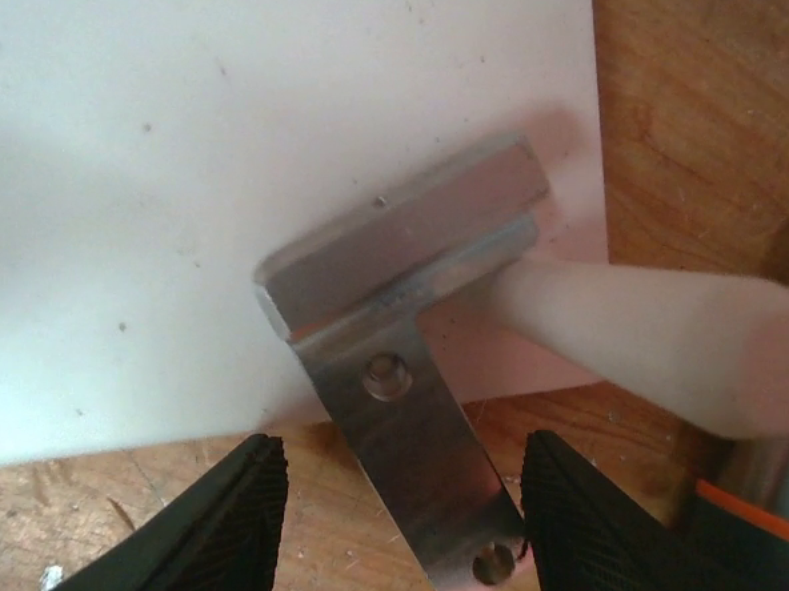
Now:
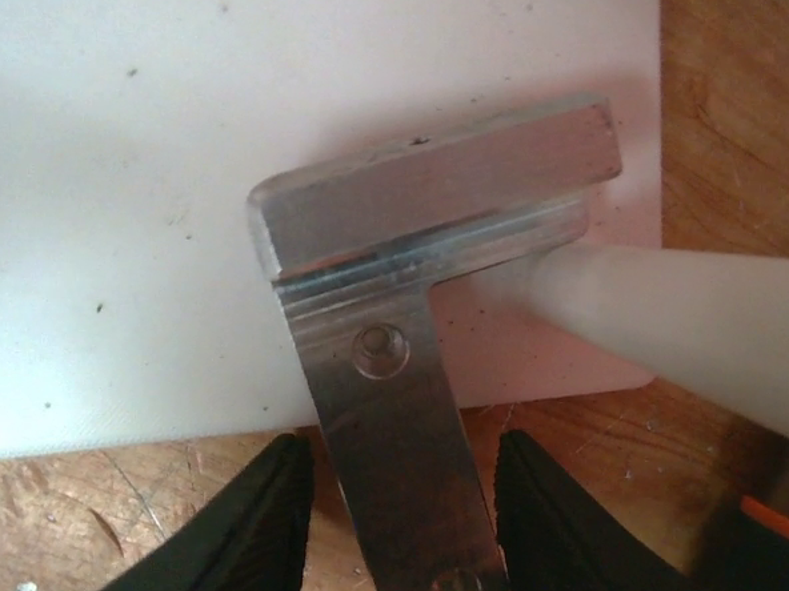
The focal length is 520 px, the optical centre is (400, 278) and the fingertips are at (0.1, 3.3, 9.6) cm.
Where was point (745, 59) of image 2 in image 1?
[683, 88]
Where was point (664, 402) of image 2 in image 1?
[621, 397]
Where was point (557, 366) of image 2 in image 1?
[524, 366]
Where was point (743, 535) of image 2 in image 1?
[697, 515]
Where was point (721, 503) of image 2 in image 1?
[680, 487]
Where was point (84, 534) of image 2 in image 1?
[104, 521]
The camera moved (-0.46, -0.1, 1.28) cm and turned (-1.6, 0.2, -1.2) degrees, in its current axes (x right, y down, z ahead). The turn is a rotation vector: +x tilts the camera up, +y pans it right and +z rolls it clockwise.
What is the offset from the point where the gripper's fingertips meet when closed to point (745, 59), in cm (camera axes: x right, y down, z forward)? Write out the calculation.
In image 1: (683, 88)
Lens distortion: small
Without the rotation = (683, 88) rotated by (1.6, -0.2, 1.2) degrees = (688, 78)
Disparity in x = 688 - 745 = -57 px
Pixels from centre = 688 - 400 = 288 px
Depth = (focal length * move right - pixels from centre * move ahead) / disparity = (520 * (-0.46) - 288 * 1.28) / (-57) = (-239.2 - 368.64) / (-57) = -607.84 / (-57) = 10.7 cm
Right of the camera = (x - centre x) * depth / focal length = (745 - 400) * 10.7 / 520 = 7.1 cm
Down from the camera = (y - centre y) * depth / focal length = (59 - 278) * 10.7 / 520 = -4.5 cm
From the fingertips = (right, down, depth) - fingertips = (7.1, -4.5, 10.7) - (0.1, 3.3, 9.6) = (7.0, -7.8, 1.1) cm
Would closing now pinch that exact spot? no
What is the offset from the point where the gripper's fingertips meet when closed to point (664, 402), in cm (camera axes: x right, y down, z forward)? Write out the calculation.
In image 1: (621, 397)
Lens distortion: small
Without the rotation = (621, 397) rotated by (1.6, -0.2, 1.2) degrees = (615, 386)
Disparity in x = 615 - 664 = -49 px
Pixels from centre = 615 - 400 = 215 px
Depth = (focal length * move right - pixels from centre * move ahead) / disparity = (520 * (-0.46) - 215 * 1.28) / (-49) = (-239.2 - 275.2) / (-49) = -514.4 / (-49) = 10.5 cm
Right of the camera = (x - centre x) * depth / focal length = (664 - 400) * 10.5 / 520 = 5.3 cm
Down from the camera = (y - centre y) * depth / focal length = (402 - 278) * 10.5 / 520 = 2.5 cm
From the fingertips = (right, down, depth) - fingertips = (5.3, 2.5, 10.5) - (0.1, 3.3, 9.6) = (5.2, -0.8, 0.9) cm
Would closing now pinch that exact spot? no
